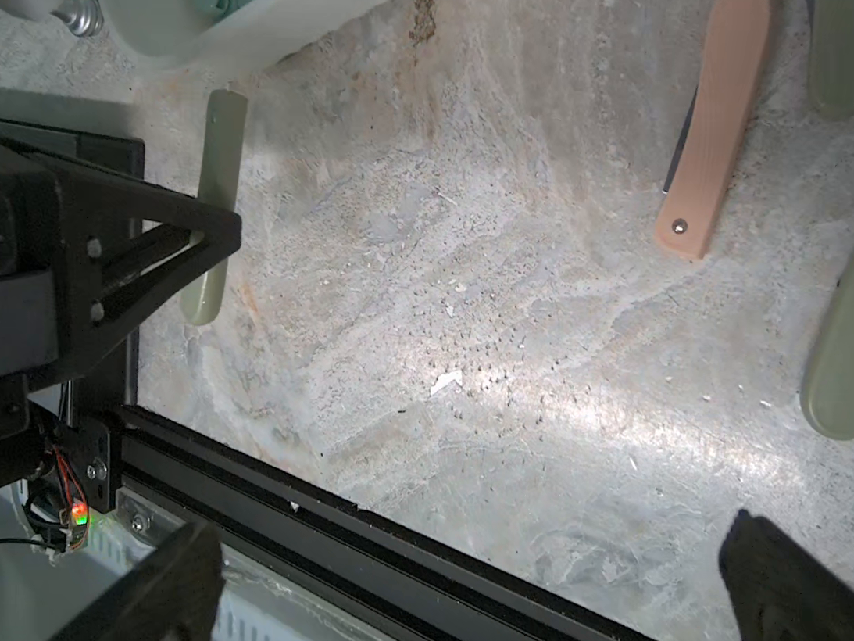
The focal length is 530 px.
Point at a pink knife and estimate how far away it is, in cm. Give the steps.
Position in the image: (717, 124)
Opposite edges: (691, 107), (747, 122)
Apparent span = √((747 − 691)² + (122 − 107)²) = 58 px
Actual span ≈ 2.1 cm
Distance from the camera = focal length × actual span / apparent span = 530 × 2.1 / 58 = 19.2 cm
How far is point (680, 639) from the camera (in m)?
0.234
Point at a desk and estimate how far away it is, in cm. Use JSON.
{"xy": [734, 355], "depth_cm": 21.5}
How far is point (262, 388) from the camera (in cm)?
32.1
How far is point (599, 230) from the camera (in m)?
0.232
